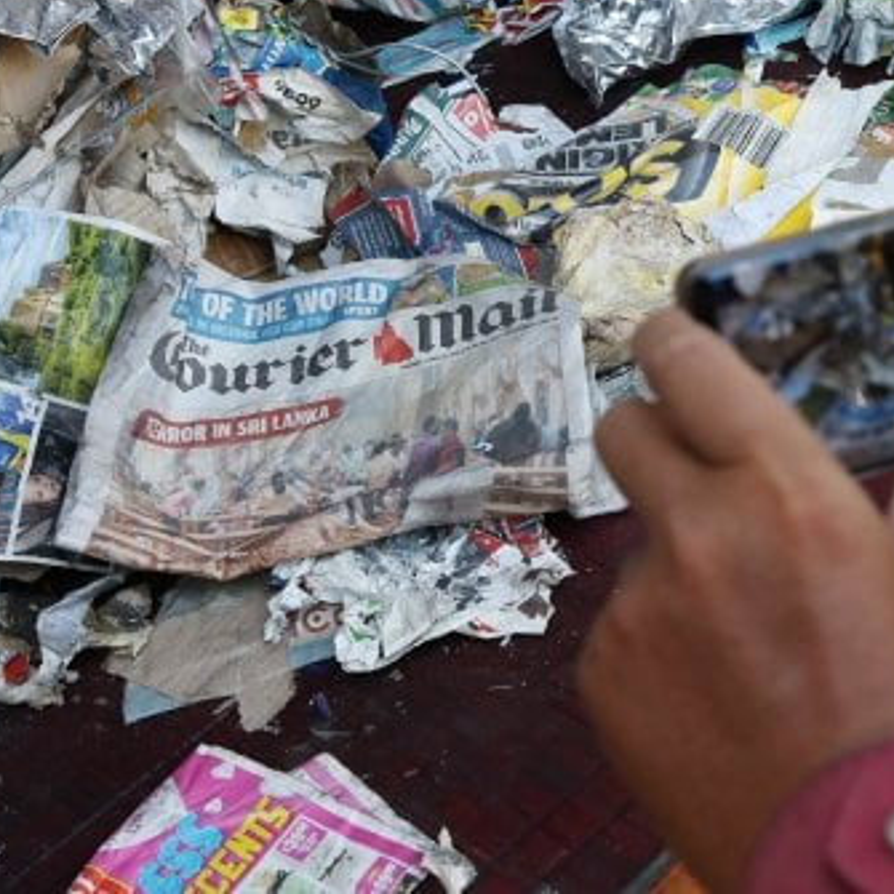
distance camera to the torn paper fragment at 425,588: 44 in
